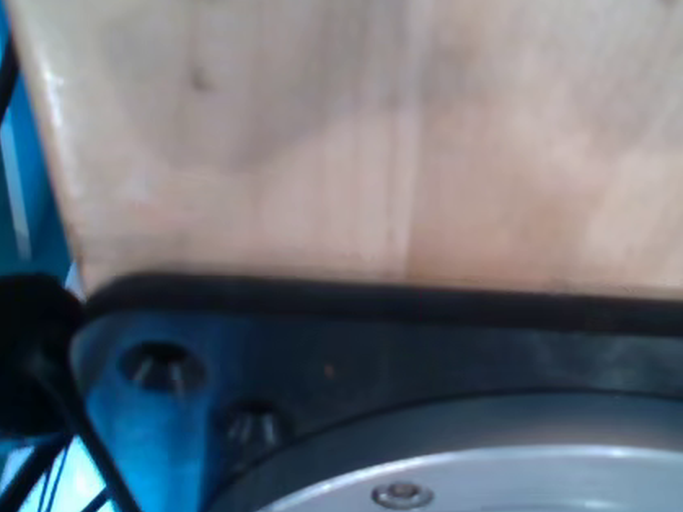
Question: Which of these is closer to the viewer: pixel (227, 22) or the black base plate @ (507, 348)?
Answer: Pixel (227, 22)

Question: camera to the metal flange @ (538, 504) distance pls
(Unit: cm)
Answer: Roughly 13.8cm

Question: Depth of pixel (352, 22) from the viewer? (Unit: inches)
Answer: Roughly 4.1in

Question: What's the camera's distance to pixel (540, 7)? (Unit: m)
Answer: Roughly 0.102m

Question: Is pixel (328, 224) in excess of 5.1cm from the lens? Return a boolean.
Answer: True

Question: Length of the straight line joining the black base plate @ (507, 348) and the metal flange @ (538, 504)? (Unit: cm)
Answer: Roughly 2.3cm

